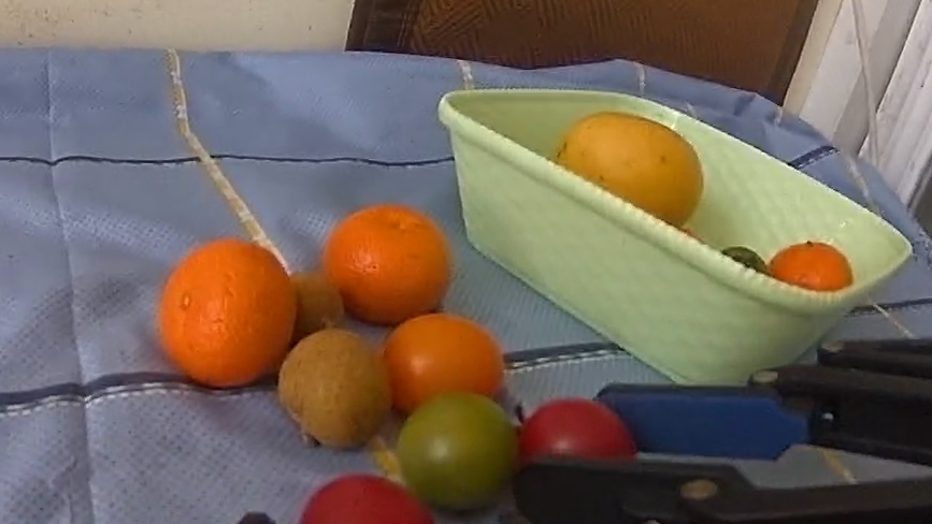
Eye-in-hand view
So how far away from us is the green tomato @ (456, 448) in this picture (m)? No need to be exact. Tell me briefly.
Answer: The green tomato @ (456, 448) sits 0.18 m from the camera.
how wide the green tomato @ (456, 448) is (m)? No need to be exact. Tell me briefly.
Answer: Edge to edge, the green tomato @ (456, 448) spans 0.03 m.
